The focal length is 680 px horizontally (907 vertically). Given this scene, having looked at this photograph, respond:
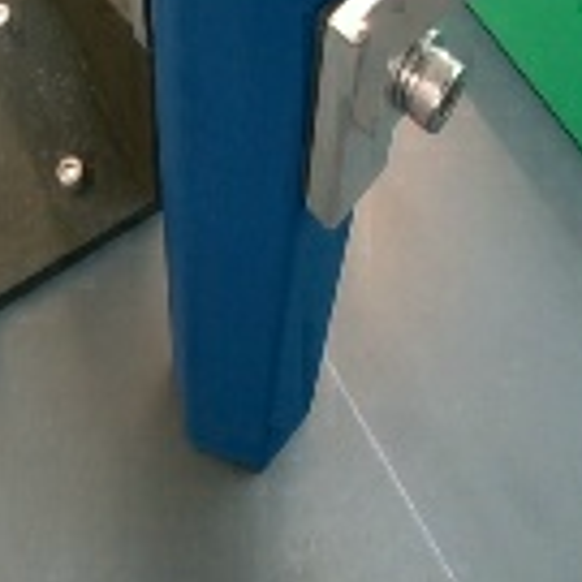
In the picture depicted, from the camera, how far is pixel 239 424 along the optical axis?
0.20 metres

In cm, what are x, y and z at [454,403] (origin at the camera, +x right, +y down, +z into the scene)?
(5.7, 2.9, 24.7)

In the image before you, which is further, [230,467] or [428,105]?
[230,467]

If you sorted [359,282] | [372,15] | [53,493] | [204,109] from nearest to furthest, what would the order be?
[372,15] → [204,109] → [53,493] → [359,282]

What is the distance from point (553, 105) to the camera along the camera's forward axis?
308 mm

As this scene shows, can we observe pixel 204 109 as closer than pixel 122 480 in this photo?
Yes

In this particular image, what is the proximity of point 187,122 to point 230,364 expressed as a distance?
6.6cm

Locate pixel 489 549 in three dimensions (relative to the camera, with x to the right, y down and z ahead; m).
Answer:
(0.063, 0.062, 0.229)

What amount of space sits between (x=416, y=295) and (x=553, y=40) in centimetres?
11.1

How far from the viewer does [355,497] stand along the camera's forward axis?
22.9 centimetres

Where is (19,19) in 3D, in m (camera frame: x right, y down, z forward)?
(-0.121, -0.090, 0.282)

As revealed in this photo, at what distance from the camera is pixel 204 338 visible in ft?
0.59

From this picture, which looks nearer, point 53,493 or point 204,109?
point 204,109

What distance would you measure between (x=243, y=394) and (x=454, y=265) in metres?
0.11

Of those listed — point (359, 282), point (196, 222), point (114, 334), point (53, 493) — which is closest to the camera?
point (196, 222)

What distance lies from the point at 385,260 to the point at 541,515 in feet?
0.28

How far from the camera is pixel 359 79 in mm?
109

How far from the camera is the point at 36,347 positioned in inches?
9.15

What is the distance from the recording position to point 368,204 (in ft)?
0.91

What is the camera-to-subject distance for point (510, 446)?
24.4cm

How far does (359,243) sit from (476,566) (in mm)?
96

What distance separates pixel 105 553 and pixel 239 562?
4.2 cm

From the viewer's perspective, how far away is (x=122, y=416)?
0.747 feet
